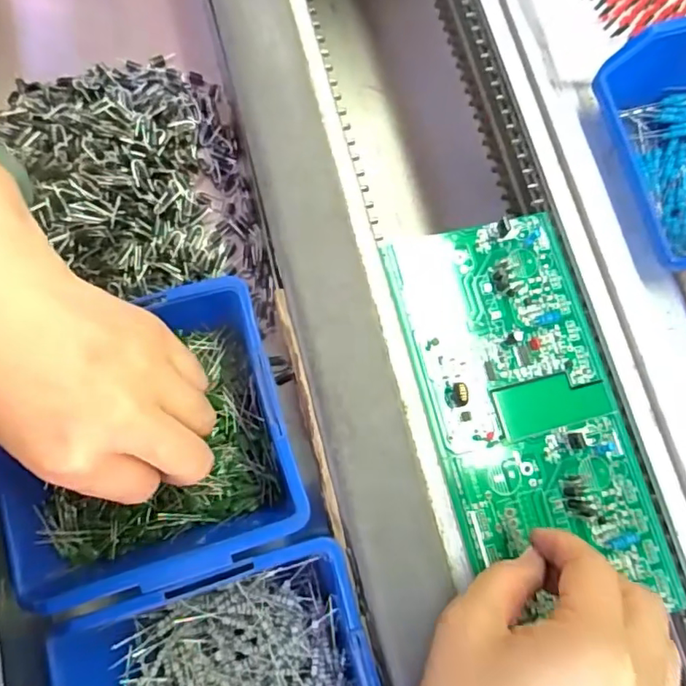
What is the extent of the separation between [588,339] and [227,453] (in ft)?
0.639

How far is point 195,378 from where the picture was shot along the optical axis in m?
0.232

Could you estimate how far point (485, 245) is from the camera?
0.282 metres

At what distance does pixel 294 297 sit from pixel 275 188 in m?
0.058

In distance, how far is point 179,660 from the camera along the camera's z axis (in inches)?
10.07

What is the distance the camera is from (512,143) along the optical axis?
304mm

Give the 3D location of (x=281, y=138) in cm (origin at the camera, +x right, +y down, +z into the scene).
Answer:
(-3.2, -10.4, 27.1)

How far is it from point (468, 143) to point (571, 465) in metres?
0.257

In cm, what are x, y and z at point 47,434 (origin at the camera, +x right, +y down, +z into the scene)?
(-10.2, 3.2, 18.6)

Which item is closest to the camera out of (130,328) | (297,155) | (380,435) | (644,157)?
(130,328)

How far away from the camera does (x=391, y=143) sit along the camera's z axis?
1.336 feet

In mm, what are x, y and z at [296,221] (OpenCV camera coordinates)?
(-23, -60, 264)

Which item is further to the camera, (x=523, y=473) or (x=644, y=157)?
(x=644, y=157)

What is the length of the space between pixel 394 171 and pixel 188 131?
154 millimetres

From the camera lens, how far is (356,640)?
22.4cm

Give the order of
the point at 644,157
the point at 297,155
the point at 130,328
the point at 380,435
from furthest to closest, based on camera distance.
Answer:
the point at 644,157 → the point at 297,155 → the point at 380,435 → the point at 130,328

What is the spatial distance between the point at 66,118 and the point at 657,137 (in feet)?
1.107

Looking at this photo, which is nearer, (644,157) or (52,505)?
(52,505)

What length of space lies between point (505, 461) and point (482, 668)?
0.337ft

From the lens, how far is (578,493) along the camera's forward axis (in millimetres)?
258

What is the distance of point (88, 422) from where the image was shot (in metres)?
0.189

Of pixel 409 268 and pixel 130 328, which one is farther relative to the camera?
pixel 409 268

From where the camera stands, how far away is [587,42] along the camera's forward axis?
0.966 feet
